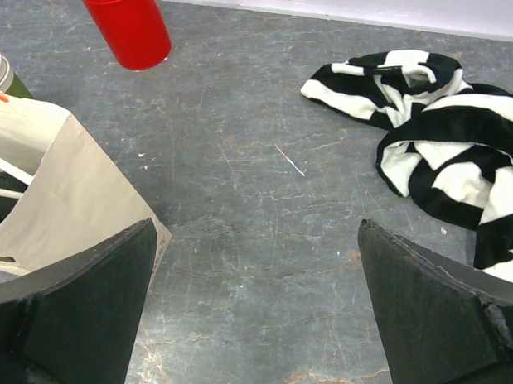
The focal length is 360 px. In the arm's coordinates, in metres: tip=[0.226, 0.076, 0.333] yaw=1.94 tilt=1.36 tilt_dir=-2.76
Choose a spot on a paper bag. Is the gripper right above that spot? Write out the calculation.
Paper bag: at (53, 160)
Where the gripper would land: (279, 319)
Offset right in the image ≈ -0.150 m
Offset up in the image ≈ 0.077 m
Image right, in the arm's axes = (cos(yaw), sin(yaw)) = (cos(1.94), sin(1.94)) = (-0.361, 0.933)
Image up, in the arm's axes = (-sin(yaw), cos(yaw)) = (-0.933, -0.361)
Move = offset right × image right + offset up × image up = -0.150 × (-0.361, 0.933) + 0.077 × (-0.933, -0.361) = (-0.018, -0.168) m
Goal = tip + move = (0.226, 0.076) + (-0.018, -0.168) = (0.208, -0.092) m
Distance to move = √((-0.018)² + (-0.168)²) = 0.169 m
Lined up (within 0.02 m)? 0.169 ≥ 0.02, so no
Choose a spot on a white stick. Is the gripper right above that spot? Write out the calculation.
White stick: at (299, 170)
Where the gripper would land: (279, 319)
Offset right in the image ≈ 0.036 m
Offset up in the image ≈ 0.206 m
Image right, in the arm's axes = (cos(yaw), sin(yaw)) = (cos(1.94), sin(1.94)) = (-0.361, 0.933)
Image up, in the arm's axes = (-sin(yaw), cos(yaw)) = (-0.933, -0.361)
Move = offset right × image right + offset up × image up = 0.036 × (-0.361, 0.933) + 0.206 × (-0.933, -0.361) = (-0.205, -0.041) m
Goal = tip + move = (0.226, 0.076) + (-0.205, -0.041) = (0.021, 0.035) m
Distance to move = √((-0.205)² + (-0.041)²) = 0.209 m
Lined up (within 0.02 m)? 0.209 ≥ 0.02, so no
